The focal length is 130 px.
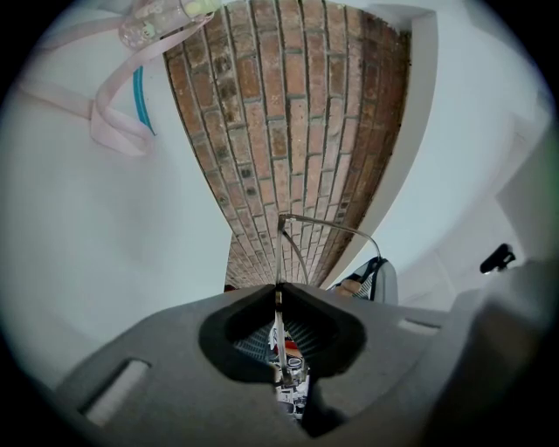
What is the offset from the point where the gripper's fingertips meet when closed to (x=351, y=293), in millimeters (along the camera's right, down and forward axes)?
(90, 44, 42)

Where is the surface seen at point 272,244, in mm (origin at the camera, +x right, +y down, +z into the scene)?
(-43, 139, 795)

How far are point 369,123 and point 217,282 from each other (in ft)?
2.54

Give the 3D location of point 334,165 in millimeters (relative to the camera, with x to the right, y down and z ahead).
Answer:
(203, -210, 444)

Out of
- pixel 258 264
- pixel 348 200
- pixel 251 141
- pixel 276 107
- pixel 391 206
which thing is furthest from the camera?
pixel 258 264

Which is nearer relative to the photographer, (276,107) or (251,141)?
(276,107)

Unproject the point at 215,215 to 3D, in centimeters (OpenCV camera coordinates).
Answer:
(-25.1, -2.8, 48.8)

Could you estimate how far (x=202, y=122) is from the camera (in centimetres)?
29.1

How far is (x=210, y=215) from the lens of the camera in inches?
17.94

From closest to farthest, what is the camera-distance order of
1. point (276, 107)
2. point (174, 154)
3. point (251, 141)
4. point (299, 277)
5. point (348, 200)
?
1. point (174, 154)
2. point (276, 107)
3. point (251, 141)
4. point (348, 200)
5. point (299, 277)

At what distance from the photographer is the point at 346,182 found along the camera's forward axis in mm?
503

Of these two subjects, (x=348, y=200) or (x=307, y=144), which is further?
(x=348, y=200)

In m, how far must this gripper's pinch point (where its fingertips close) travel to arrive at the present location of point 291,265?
1.03

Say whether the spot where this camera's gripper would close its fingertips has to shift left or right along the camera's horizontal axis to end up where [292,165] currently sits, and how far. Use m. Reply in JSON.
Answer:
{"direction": "right", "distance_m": 0.037}

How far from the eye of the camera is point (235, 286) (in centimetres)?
145.6

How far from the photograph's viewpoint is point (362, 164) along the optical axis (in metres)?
0.44

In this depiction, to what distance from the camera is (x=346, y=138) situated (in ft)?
1.21

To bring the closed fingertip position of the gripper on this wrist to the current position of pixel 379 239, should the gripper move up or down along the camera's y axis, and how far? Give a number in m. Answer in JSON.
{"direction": "down", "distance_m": 0.038}

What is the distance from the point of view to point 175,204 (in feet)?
0.92

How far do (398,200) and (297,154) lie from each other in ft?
1.35

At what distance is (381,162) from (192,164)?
698 mm

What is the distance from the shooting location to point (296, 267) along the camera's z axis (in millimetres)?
1117

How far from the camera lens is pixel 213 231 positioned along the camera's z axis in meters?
0.46

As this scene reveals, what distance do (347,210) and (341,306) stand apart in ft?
2.18

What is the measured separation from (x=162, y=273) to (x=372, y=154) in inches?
28.96

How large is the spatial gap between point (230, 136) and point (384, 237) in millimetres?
814
